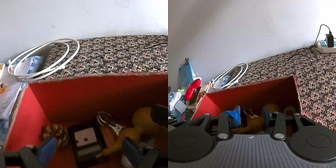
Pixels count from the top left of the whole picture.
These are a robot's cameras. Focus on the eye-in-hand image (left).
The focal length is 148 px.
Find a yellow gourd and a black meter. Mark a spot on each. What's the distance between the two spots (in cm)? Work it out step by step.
Yellow gourd: pixel (141, 123), depth: about 25.1 cm
Black meter: pixel (88, 145), depth: about 26.2 cm
Gap in the image plane: about 10.4 cm
Depth gap = 26.2 - 25.1 = 1.1 cm
Total distance = sqrt(gap in the image plane^2 + depth gap^2) = sqrt(10.4^2 + 1.1^2) = 10.5 cm
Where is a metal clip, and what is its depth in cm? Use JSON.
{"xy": [107, 120], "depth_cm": 28.4}
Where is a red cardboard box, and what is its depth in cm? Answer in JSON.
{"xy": [105, 94], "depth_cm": 25.6}
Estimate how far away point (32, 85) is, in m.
0.24
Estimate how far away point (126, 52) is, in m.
0.47
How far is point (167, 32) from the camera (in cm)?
52.1
